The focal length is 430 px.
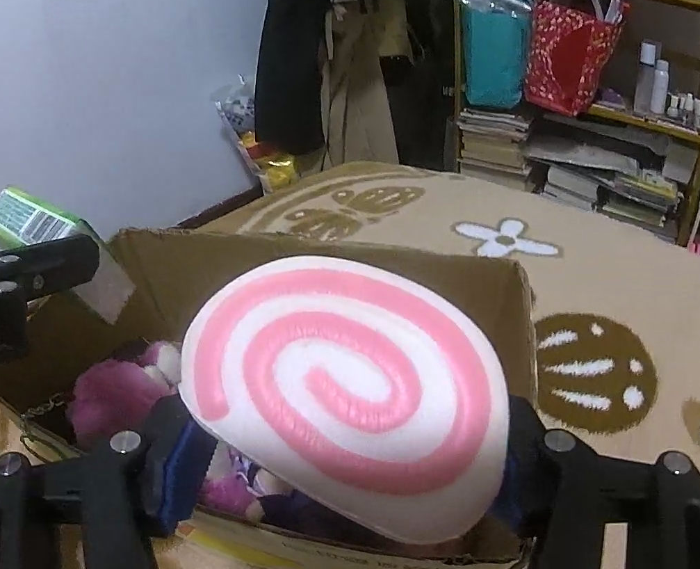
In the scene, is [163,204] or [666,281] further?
[163,204]

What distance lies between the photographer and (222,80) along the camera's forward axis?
3.682 feet

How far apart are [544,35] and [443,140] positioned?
0.467 m

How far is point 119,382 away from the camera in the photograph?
15.4cm

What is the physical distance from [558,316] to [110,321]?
1.023ft

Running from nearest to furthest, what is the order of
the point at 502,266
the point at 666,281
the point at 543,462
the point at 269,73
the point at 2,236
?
the point at 543,462
the point at 2,236
the point at 502,266
the point at 666,281
the point at 269,73

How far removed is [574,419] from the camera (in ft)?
0.805

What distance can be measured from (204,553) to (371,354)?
18.9 cm

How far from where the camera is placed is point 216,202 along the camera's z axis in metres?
1.312

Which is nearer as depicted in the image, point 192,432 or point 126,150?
point 192,432

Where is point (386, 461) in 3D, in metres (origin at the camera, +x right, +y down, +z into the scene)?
(0.007, 0.036, 0.082)

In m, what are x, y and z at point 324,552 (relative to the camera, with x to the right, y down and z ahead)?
(-0.007, 0.083, 0.114)

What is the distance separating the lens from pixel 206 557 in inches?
7.58

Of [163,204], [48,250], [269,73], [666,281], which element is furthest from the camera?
[163,204]

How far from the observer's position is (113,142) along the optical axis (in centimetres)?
97.7

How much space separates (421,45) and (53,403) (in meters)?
1.232

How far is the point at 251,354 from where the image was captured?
3.57 inches

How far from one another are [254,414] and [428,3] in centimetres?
129.1

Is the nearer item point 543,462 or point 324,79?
point 543,462

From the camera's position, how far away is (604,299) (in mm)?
329

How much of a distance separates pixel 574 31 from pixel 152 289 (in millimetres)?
935

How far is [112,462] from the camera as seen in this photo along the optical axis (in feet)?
0.228

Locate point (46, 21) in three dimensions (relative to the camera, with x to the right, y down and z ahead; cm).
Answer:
(-73.4, -61.4, 69.1)
